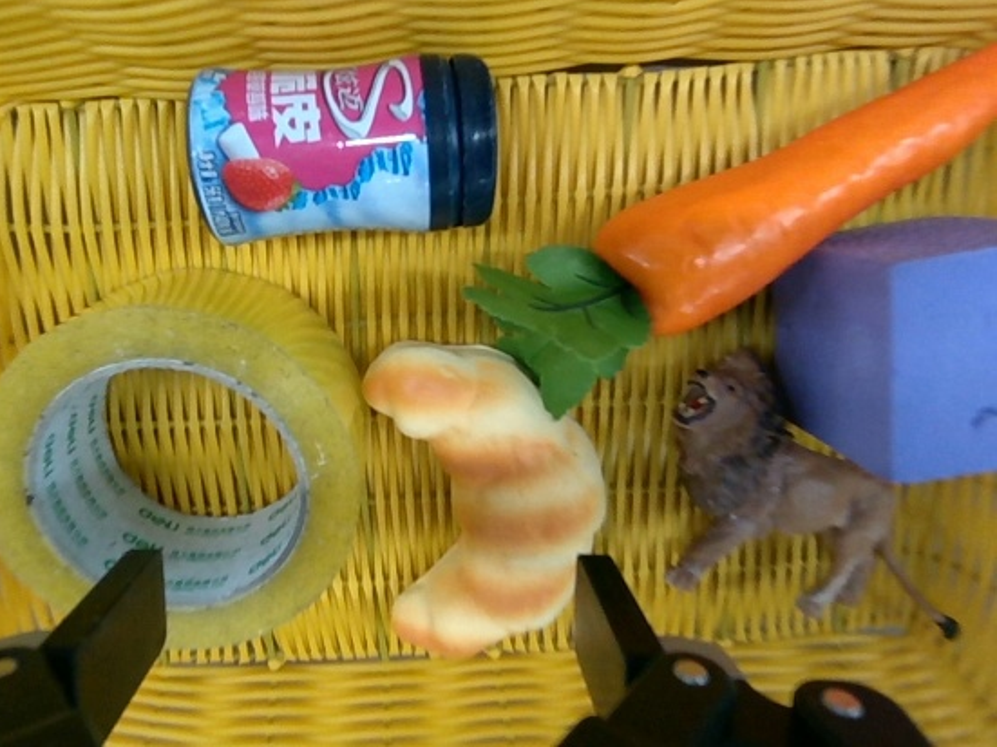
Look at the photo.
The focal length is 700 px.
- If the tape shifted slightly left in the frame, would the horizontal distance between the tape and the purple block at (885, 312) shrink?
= no
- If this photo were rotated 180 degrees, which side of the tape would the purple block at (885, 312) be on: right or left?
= left
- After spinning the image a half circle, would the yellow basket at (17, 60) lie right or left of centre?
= right
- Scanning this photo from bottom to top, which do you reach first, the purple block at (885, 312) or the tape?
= the tape
